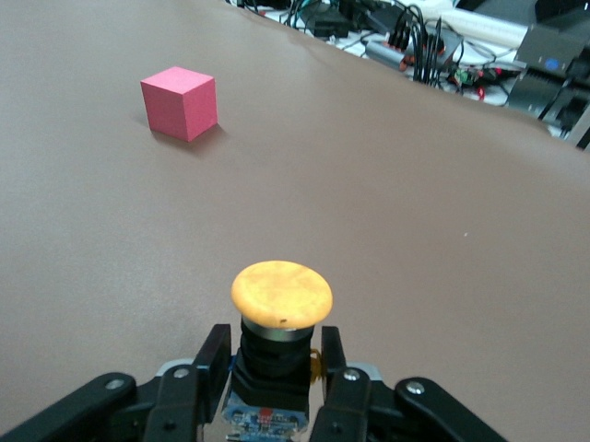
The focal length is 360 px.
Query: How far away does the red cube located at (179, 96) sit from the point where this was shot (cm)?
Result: 38.3
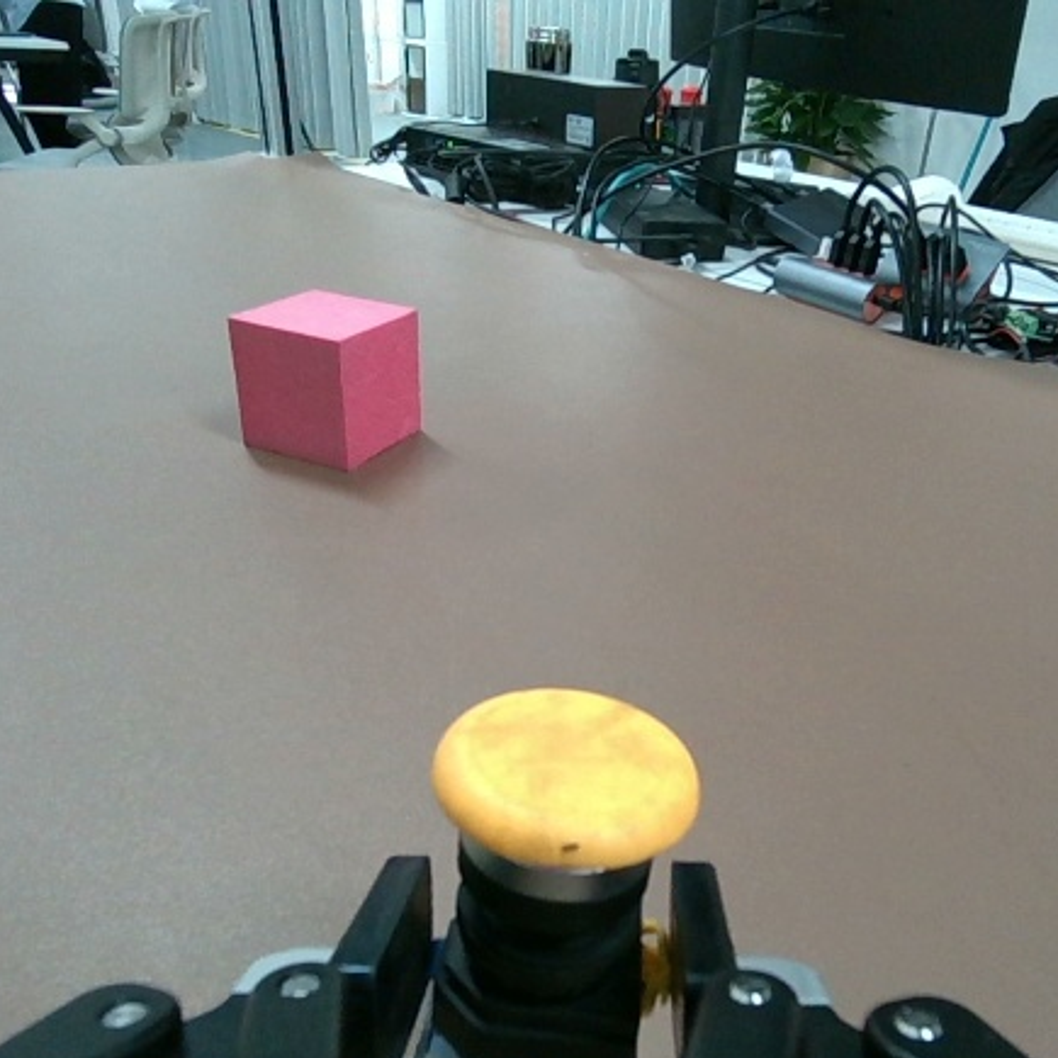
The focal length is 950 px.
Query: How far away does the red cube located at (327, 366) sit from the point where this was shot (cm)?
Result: 39.3
